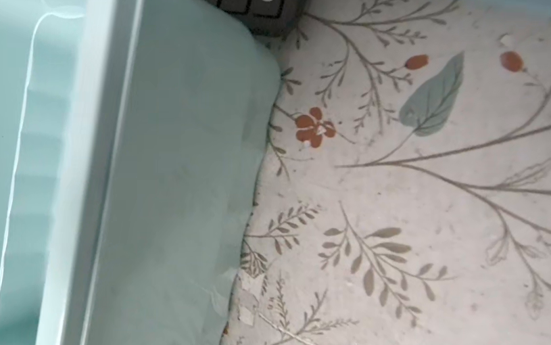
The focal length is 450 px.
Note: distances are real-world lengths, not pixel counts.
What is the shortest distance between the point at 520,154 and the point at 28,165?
0.28 metres

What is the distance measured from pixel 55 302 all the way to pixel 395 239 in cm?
15.6

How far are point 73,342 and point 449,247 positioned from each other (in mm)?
159

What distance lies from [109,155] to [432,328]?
6.38 inches

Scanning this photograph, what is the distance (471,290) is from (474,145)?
0.177 feet

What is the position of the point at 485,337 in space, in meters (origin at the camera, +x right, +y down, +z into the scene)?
(0.075, 0.060, 0.217)

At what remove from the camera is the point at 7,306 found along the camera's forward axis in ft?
1.02

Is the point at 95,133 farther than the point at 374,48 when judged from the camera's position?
No

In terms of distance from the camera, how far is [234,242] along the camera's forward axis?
24.4 centimetres

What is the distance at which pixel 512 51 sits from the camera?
8.36 inches

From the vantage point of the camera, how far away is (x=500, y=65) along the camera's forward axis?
21.4cm

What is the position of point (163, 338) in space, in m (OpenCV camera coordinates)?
(-0.049, 0.067, 0.193)

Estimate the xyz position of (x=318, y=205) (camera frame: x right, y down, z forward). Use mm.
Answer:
(17, 15, 246)

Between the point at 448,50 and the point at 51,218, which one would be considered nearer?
the point at 448,50

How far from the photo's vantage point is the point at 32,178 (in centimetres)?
30.5

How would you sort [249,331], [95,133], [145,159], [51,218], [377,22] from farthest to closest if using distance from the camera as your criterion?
[51,218]
[249,331]
[377,22]
[145,159]
[95,133]

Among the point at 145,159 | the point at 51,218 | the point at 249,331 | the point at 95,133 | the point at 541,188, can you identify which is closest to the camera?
the point at 95,133

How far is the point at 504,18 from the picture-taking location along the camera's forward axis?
8.40 inches

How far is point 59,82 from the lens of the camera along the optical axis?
0.985 feet

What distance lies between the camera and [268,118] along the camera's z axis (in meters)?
0.26

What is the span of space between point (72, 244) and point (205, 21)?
0.10 metres

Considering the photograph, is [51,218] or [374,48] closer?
[374,48]

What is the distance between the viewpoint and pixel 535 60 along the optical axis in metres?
0.21
